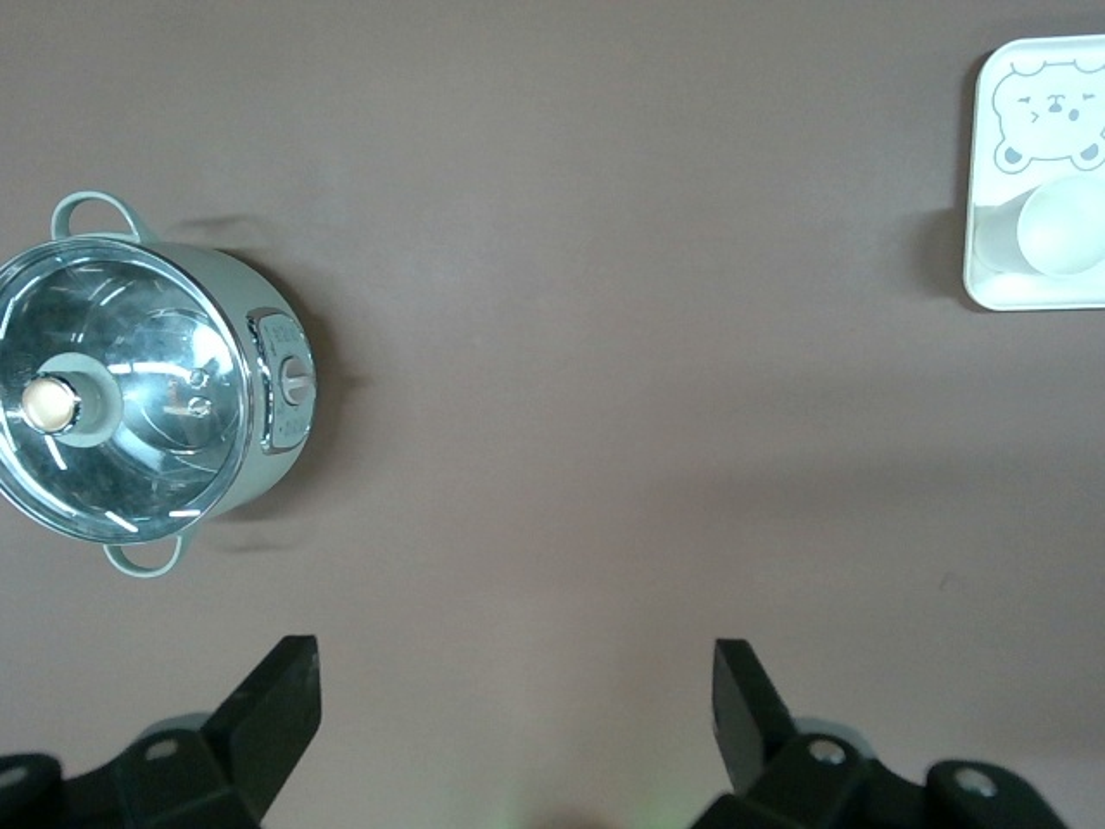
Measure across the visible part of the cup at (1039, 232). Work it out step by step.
Physical size ~ 6.8 cm
Edges: (1039, 187), (1039, 273)
Apparent size = 273 - 187 = 86 px
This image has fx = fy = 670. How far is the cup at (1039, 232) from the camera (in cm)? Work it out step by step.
Distance = focal length * physical size / apparent size = 670 * 6.8 / 86 = 53.0 cm
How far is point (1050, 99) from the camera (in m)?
0.56
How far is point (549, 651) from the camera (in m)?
0.67
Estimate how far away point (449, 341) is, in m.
0.63
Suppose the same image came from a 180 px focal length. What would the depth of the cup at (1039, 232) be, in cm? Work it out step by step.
Distance = focal length * physical size / apparent size = 180 * 6.8 / 86 = 14.2 cm
